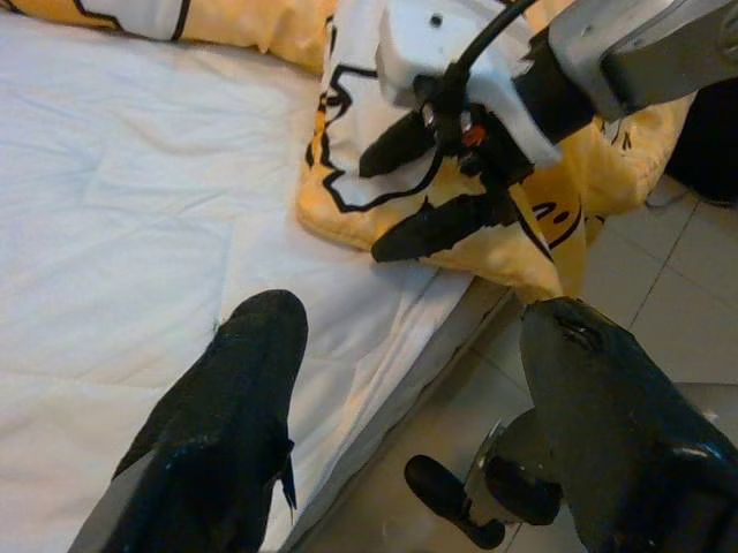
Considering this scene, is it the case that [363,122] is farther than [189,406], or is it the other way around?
[363,122]

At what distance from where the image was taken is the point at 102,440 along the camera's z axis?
21.1cm

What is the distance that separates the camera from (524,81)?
220 millimetres

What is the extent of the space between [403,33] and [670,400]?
18.0 centimetres

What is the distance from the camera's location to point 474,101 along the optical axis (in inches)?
8.17

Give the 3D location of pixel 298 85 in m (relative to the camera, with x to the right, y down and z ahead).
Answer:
(-0.056, -0.146, 0.351)

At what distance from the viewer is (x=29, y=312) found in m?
0.23

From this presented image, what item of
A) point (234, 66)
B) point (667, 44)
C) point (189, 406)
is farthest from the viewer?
point (234, 66)

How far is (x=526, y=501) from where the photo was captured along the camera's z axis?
465mm

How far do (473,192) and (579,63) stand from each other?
0.09 metres

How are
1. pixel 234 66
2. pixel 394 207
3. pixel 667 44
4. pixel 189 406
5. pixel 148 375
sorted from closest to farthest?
pixel 189 406
pixel 667 44
pixel 148 375
pixel 394 207
pixel 234 66

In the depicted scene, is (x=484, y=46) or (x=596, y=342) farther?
(x=484, y=46)

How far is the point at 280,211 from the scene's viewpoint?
0.944ft

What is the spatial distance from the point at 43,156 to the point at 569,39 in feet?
0.97

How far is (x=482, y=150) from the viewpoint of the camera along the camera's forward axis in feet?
0.74

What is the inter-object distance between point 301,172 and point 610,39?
0.19 meters

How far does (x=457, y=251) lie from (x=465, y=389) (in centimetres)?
62.0

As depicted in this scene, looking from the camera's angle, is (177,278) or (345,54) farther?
(345,54)

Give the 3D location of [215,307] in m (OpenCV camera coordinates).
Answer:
(-0.084, 0.015, 0.248)

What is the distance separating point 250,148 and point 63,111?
0.394 feet

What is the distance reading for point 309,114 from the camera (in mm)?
335

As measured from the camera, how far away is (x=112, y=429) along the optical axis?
21.3 centimetres

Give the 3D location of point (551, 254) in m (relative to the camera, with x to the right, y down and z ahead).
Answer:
(0.135, -0.019, 0.355)
